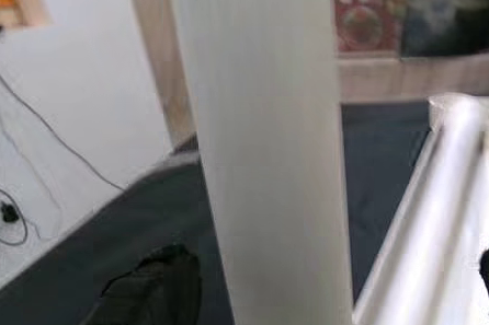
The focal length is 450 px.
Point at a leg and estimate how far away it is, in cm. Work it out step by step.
Location: (272, 230)
Opposite edges: (215, 223), (346, 211)
Size in pixels = √((346 − 215)² + (223 − 211)²) = 132 px
Physical size ≈ 3.0 cm
Depth = focal length × physical size ÷ size in pixels = 450 × 3.0 ÷ 132 = 10.2 cm
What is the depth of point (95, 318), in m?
0.07
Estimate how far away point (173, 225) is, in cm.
36.4
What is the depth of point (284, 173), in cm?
9.0
